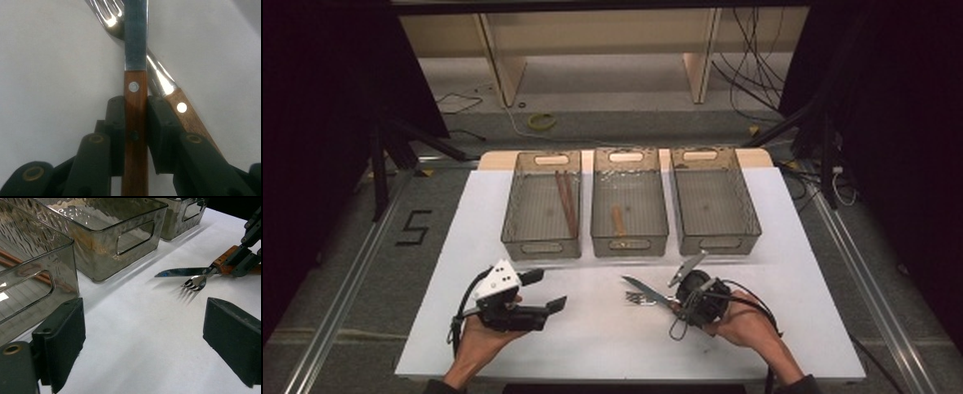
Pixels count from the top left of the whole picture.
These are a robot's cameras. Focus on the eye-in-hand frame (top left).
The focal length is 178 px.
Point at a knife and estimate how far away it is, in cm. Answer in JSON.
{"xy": [136, 122], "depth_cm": 8.7}
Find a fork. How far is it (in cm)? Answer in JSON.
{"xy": [169, 87], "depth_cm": 9.8}
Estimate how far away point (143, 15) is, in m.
0.09
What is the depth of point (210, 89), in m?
0.12
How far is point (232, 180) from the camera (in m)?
0.05
